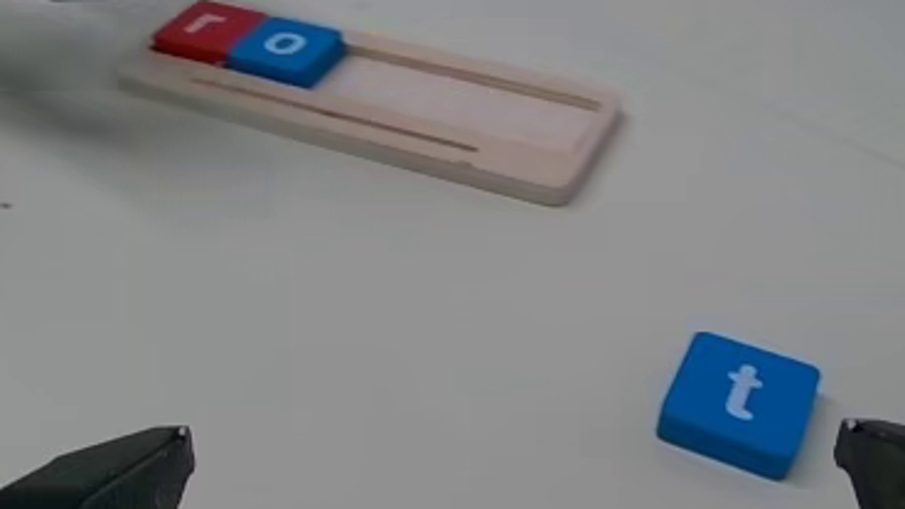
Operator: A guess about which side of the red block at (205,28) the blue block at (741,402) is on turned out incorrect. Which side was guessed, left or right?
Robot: left
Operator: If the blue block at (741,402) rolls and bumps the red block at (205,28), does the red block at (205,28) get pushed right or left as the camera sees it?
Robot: left
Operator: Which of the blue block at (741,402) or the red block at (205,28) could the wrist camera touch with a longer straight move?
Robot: the red block
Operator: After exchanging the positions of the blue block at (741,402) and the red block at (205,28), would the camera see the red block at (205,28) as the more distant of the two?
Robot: no
